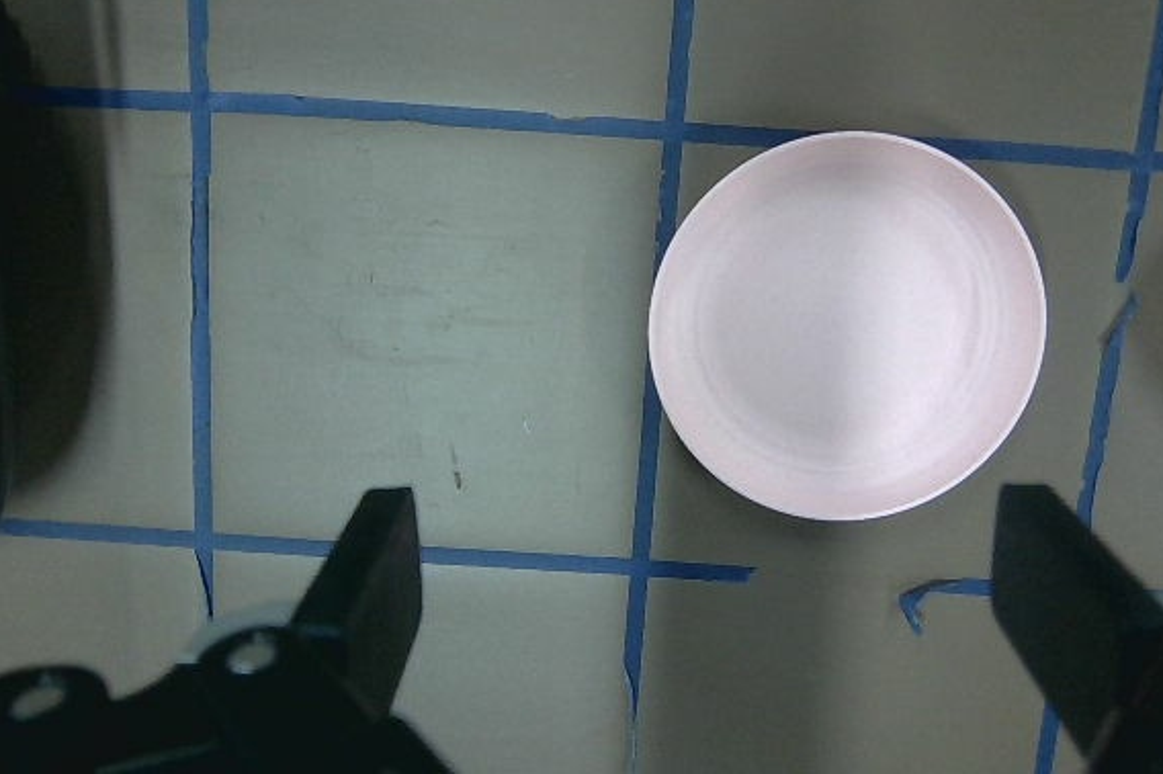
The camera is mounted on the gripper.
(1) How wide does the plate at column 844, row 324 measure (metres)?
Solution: I'd estimate 0.197m.
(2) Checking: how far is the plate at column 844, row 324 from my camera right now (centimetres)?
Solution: About 49.6cm from the camera.
